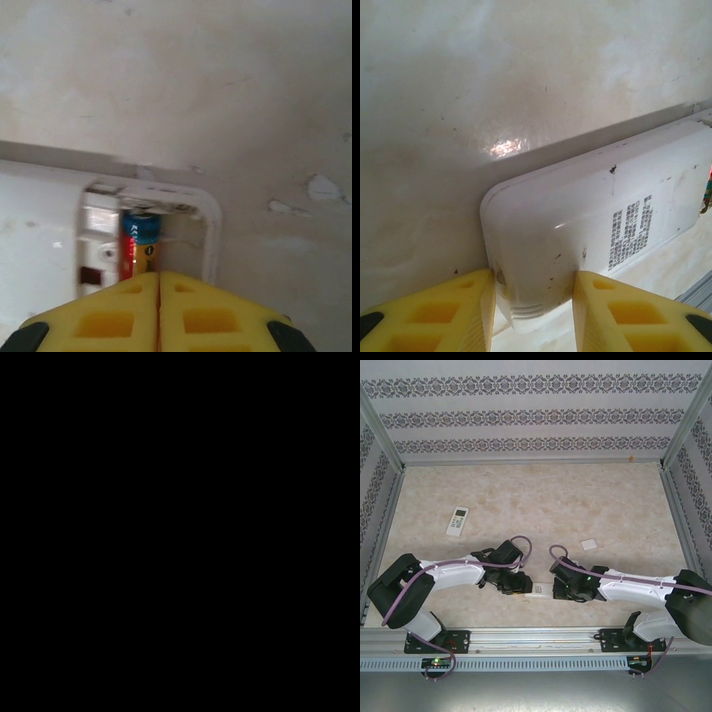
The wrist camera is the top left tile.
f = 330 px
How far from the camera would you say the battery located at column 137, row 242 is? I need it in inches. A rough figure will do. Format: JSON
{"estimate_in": 3}
